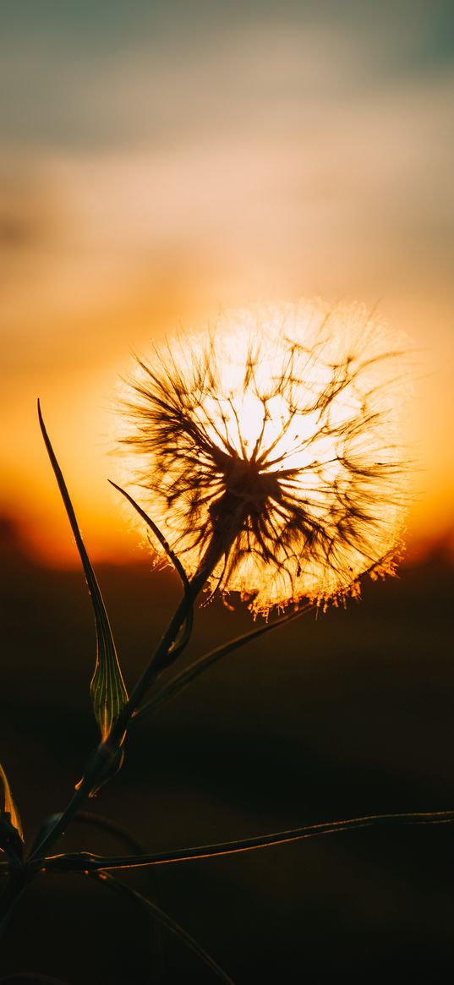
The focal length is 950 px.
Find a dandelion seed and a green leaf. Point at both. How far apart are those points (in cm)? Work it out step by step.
Dandelion seed: at (276, 450), depth: about 24.5 cm
Green leaf: at (106, 646), depth: about 20.0 cm
Gap across the image: about 5.8 cm
Depth gap = 24.5 - 20.0 = 4.5 cm
Total distance = sqrt(gap across the image^2 + depth gap^2) = sqrt(5.8^2 + 4.5^2) = 7.3 cm
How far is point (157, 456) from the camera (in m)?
0.257
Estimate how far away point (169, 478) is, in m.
0.256
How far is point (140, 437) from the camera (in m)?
0.259
